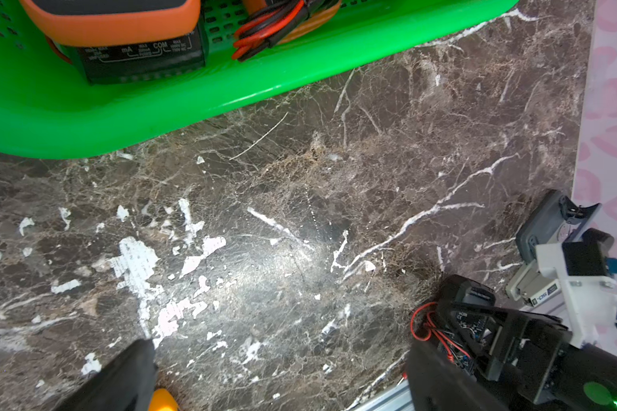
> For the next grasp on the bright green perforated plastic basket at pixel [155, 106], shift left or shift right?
left
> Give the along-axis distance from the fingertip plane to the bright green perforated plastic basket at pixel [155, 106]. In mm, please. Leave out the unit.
62
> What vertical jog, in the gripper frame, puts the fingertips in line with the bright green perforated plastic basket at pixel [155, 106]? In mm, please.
71 up
